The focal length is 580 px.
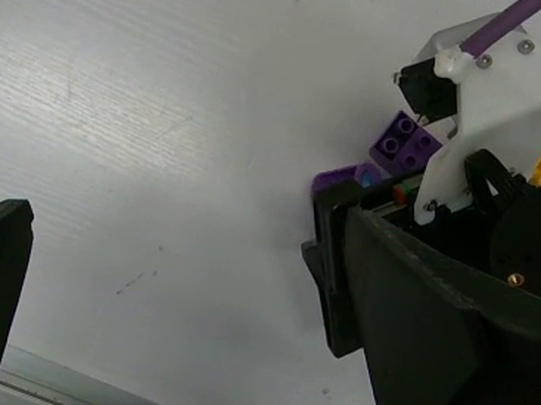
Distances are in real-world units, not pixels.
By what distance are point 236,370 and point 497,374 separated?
1.015 feet

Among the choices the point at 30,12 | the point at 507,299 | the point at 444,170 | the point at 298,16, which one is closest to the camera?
the point at 507,299

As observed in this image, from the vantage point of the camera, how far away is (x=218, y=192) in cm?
36.3

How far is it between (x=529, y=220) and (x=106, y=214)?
24.8cm

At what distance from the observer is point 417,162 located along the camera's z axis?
366 millimetres

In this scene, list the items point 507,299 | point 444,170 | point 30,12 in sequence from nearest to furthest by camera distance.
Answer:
point 507,299
point 444,170
point 30,12

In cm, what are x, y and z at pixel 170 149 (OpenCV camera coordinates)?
(-6.3, -3.3, 35.5)

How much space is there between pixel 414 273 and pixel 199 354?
0.929ft

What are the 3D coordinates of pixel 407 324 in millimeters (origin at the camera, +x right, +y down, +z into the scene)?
(24, 21, 108)

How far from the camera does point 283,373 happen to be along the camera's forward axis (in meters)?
0.376

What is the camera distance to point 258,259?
1.214ft

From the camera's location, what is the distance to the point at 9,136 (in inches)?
13.17

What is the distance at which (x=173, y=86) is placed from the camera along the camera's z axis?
1.162 feet

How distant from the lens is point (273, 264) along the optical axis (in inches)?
14.65

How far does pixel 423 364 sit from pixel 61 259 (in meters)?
0.288

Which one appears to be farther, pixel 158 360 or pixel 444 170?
pixel 158 360

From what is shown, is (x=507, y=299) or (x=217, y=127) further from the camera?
(x=217, y=127)

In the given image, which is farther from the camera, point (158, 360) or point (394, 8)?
point (394, 8)

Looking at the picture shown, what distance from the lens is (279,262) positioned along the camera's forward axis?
1.223 feet

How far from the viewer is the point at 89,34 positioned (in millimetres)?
342

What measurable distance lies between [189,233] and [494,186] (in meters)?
0.195

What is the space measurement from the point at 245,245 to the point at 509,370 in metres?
0.298

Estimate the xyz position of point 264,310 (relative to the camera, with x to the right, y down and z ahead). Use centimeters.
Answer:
(-0.5, 6.7, 37.2)
